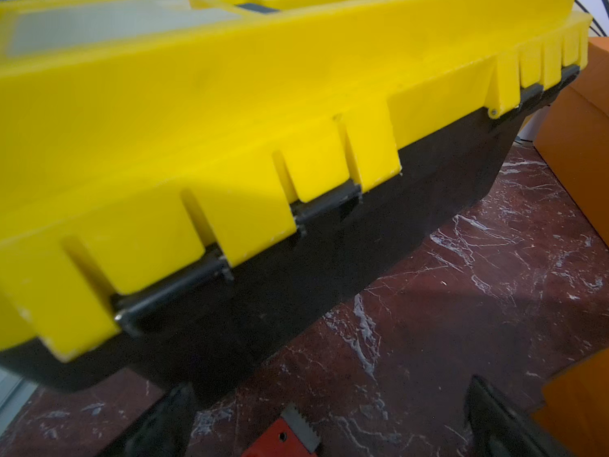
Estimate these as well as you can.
Give the range difference of the surface at column 585, row 117 relative to the surface at column 152, row 456. In centimeters, please.
Approximately 18.3 cm.
what depth is the surface at column 82, row 163 at
In centimeters, please.
Roughly 7.1 cm.
depth from camera for the surface at column 404, row 311
In centimeters, please.
20.9 cm or so.
